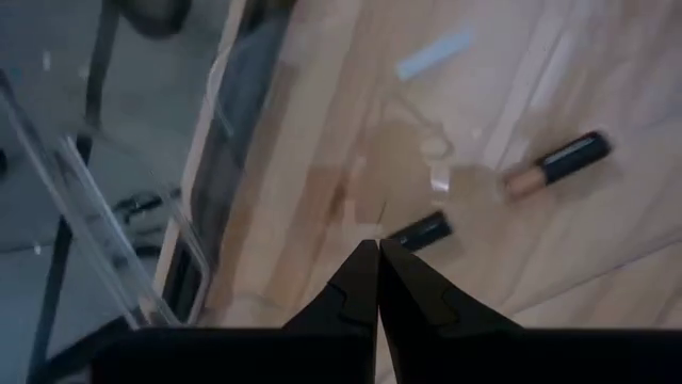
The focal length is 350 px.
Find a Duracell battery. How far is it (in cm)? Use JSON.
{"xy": [588, 148], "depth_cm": 17.3}
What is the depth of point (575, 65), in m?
0.171
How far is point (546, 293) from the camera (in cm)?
18.8
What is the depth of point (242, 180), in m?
0.218
